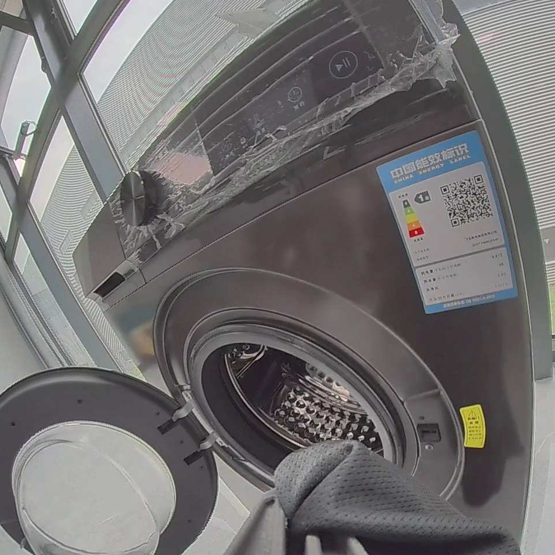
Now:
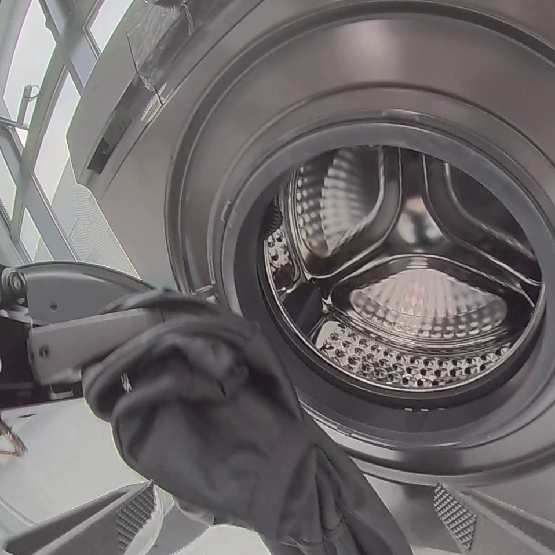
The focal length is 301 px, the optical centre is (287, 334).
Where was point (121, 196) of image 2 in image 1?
[121, 316]
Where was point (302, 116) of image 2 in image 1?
[233, 316]
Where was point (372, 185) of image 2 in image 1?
hidden
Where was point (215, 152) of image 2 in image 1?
[184, 316]
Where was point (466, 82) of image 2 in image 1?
[321, 322]
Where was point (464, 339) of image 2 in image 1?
hidden
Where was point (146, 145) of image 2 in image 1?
[137, 297]
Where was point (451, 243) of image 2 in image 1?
hidden
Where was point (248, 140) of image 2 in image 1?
[204, 317]
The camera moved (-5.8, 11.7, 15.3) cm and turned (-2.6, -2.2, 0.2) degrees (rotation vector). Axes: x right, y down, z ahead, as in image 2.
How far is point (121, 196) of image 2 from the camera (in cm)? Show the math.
Same point in image 1: (121, 316)
Lens distortion: too large to triangulate
Depth by eye ≈ 31.6 cm
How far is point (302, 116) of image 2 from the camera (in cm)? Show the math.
Same point in image 1: (233, 316)
Lens distortion: too large to triangulate
Depth by eye ≈ 18.2 cm
